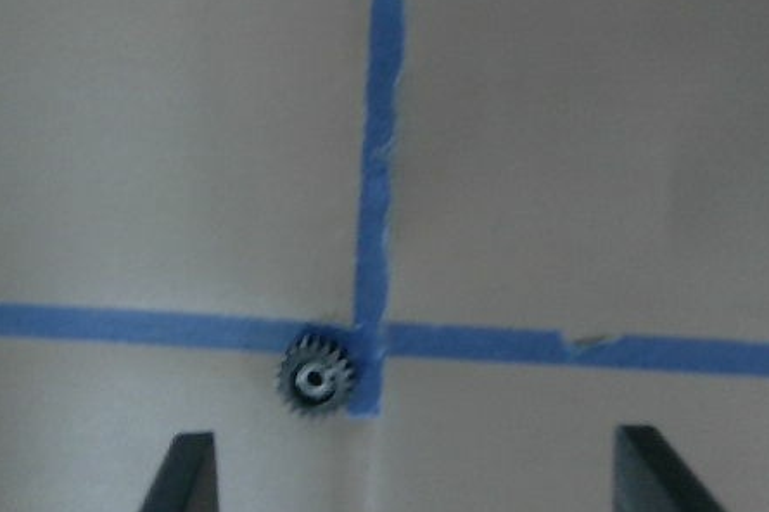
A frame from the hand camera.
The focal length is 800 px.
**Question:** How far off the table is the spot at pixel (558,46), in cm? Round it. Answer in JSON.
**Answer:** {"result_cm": 0}

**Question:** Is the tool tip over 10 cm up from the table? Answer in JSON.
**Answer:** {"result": false}

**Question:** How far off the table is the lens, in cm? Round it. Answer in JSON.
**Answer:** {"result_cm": 24}

